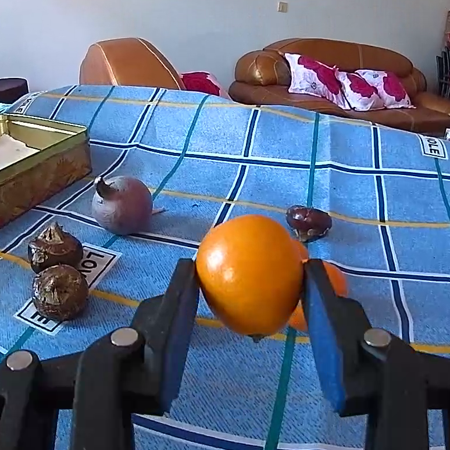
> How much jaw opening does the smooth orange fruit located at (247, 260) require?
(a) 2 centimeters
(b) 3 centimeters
b
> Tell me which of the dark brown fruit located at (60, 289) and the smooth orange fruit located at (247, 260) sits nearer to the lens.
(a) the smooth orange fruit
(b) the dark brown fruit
a
